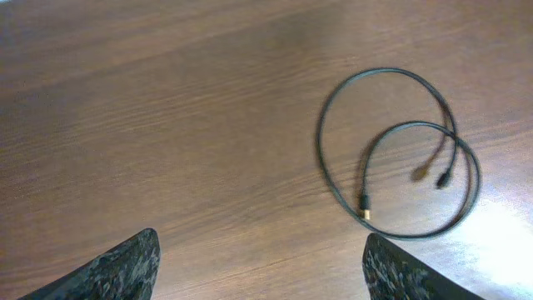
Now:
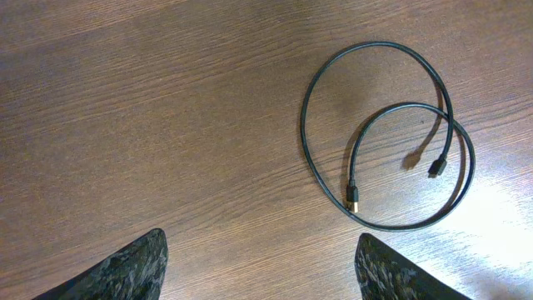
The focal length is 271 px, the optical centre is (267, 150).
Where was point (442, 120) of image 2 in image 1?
[448, 138]
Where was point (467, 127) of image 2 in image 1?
[472, 145]
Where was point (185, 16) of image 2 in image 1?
[220, 46]
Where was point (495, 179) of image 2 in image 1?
[501, 194]
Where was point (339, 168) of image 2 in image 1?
[352, 179]
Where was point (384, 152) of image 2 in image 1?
[394, 166]
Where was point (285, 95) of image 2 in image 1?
[304, 113]
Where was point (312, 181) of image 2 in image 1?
[327, 189]
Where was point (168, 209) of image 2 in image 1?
[198, 210]
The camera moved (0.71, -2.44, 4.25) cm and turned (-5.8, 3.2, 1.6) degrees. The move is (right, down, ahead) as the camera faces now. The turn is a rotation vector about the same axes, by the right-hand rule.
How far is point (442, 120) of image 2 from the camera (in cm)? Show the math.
Same point in image 1: (448, 138)
Lens distortion: small
Without the rotation = (448, 138) rotated by (5.8, -3.2, -1.6) degrees = (428, 106)
Disparity in x = 428 - 442 = -14 px
Pixels from centre = 428 - 267 = 161 px
Depth = (focal length * move right - pixels from centre * move ahead) / disparity = (271 * 0.71 - 161 * 4.25) / (-14) = (192.41 - 684.25) / (-14) = -491.84 / (-14) = 35.1 cm
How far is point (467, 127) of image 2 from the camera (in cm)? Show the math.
Same point in image 1: (472, 145)
Lens distortion: small
Without the rotation = (472, 145) rotated by (5.8, -3.2, -1.6) degrees = (450, 113)
Disparity in x = 450 - 467 = -17 px
Pixels from centre = 450 - 267 = 183 px
Depth = (focal length * move right - pixels from centre * move ahead) / disparity = (271 * 0.71 - 183 * 4.25) / (-17) = (192.41 - 777.75) / (-17) = -585.34 / (-17) = 34.4 cm
